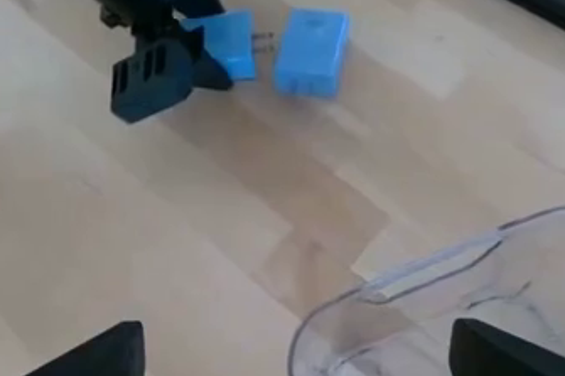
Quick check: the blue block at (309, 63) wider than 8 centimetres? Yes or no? No.
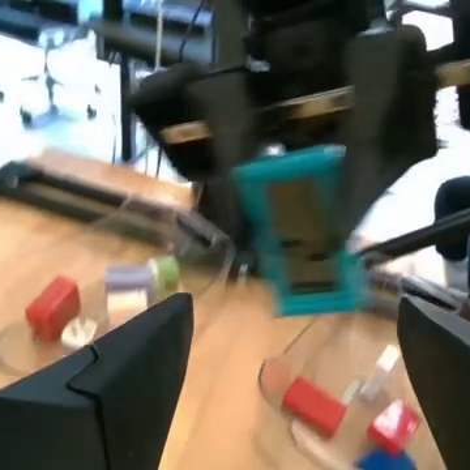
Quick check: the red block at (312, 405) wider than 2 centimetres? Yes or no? Yes.
